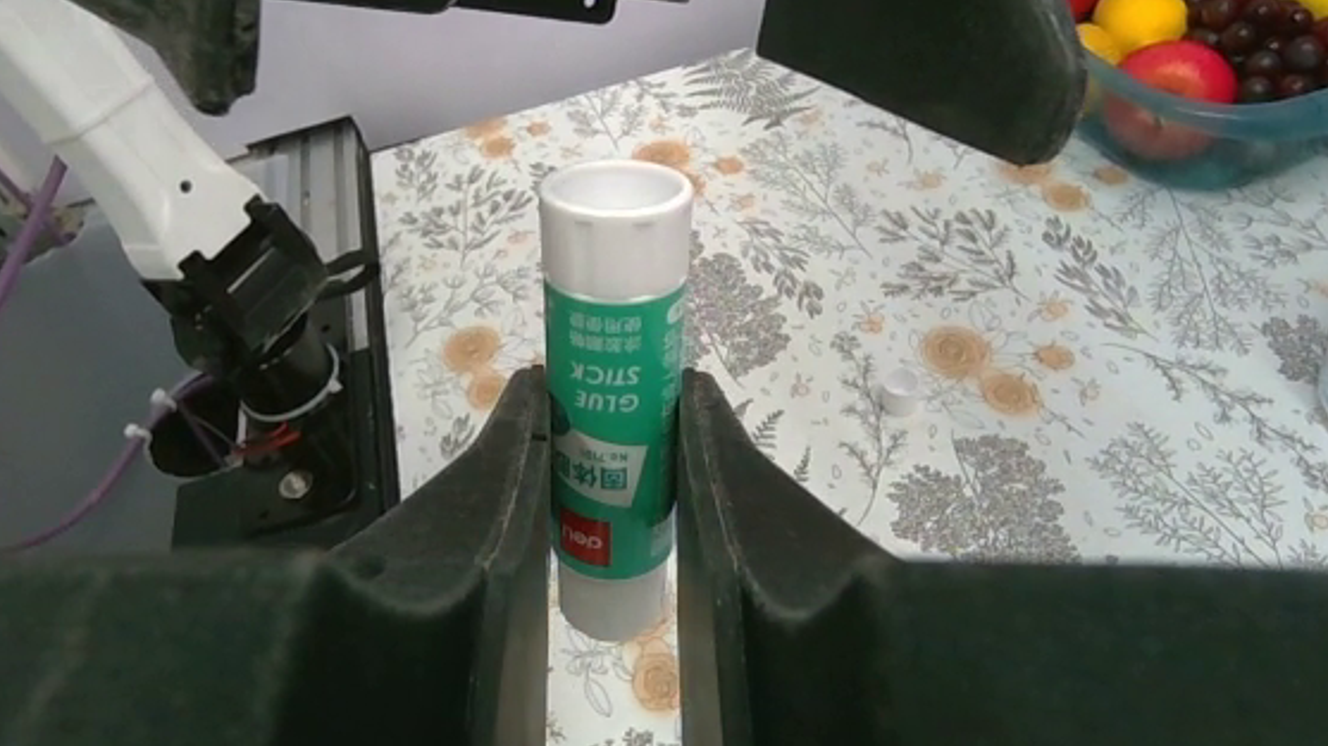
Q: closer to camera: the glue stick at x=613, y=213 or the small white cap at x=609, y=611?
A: The glue stick.
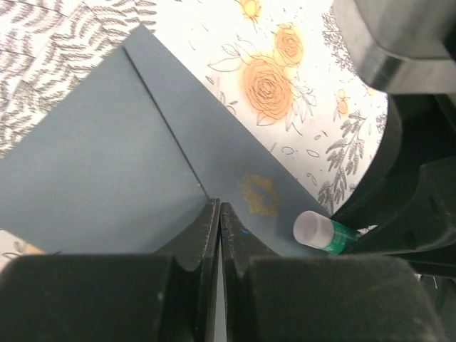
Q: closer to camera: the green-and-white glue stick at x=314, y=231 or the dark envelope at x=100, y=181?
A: The dark envelope.
